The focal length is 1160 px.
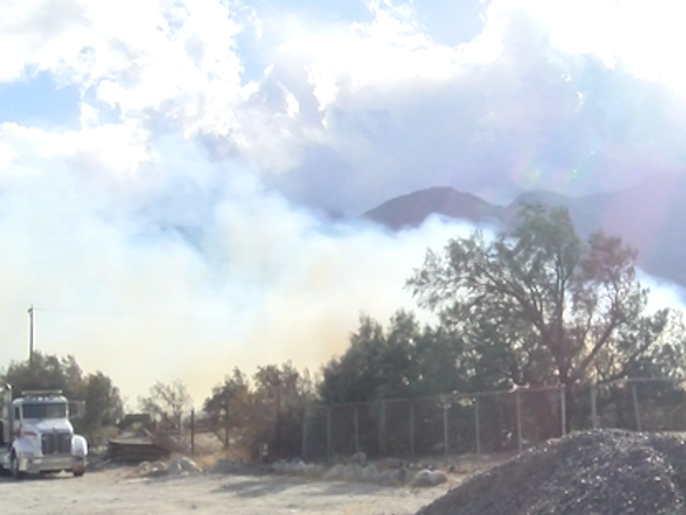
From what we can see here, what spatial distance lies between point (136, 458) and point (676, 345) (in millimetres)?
21869

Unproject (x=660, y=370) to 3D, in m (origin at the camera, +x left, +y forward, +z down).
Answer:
(-11.41, 40.96, 4.10)

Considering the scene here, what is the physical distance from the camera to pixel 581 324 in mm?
41733

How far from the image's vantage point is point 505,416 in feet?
109

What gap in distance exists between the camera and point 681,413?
107 feet

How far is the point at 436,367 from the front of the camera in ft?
139

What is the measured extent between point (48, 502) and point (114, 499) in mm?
1473

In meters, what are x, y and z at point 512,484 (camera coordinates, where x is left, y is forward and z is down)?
(-2.08, 14.22, 2.80)

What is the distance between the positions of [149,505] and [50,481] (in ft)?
50.6

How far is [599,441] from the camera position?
1436cm

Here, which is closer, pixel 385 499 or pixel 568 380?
pixel 385 499

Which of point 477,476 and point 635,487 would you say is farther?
point 477,476

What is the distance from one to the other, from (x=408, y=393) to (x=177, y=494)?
1516 cm

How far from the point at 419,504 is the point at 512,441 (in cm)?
1105

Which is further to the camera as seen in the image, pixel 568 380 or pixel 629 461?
pixel 568 380

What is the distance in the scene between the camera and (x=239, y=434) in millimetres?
47892

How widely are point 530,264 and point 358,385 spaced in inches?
317

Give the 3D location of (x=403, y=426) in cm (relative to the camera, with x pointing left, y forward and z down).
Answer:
(-198, 3808, 552)

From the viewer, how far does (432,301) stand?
43873mm

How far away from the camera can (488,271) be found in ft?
140

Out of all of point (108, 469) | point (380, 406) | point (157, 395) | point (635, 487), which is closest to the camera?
point (635, 487)

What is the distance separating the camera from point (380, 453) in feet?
128

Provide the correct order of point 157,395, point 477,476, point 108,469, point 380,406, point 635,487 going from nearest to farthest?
point 635,487 → point 477,476 → point 380,406 → point 108,469 → point 157,395
